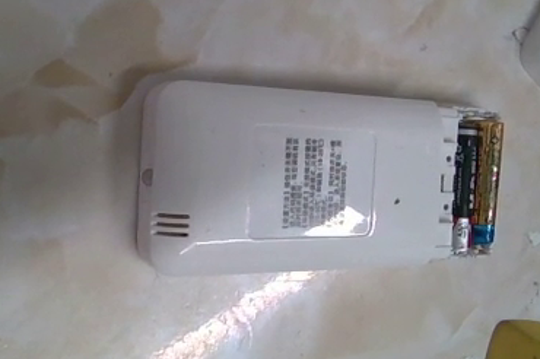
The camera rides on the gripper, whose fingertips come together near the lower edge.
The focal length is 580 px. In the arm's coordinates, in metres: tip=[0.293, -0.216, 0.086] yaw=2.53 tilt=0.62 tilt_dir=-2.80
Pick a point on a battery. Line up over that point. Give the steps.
Battery: pixel (489, 130)
Where the gripper would land: (101, 267)
Error right in the picture ≈ 0.128 m
Error up in the picture ≈ 0.040 m
Picture right, in the arm's axes = (cos(yaw), sin(yaw)) = (cos(2.53), sin(2.53)) = (-0.819, 0.574)
Picture up, in the arm's axes = (-sin(yaw), cos(yaw)) = (-0.574, -0.819)
Move = error right * picture right + error up * picture up = 0.128 * (-0.819, 0.574) + 0.040 * (-0.574, -0.819) = (-0.128, 0.041) m
Goal = tip + move = (0.293, -0.216) + (-0.128, 0.041) = (0.165, -0.175) m
Length of the move = sqrt((-0.128)^2 + 0.041^2) = 0.134 m
Lined up before the move (within 0.02 m)? 0.134 >= 0.02, so no
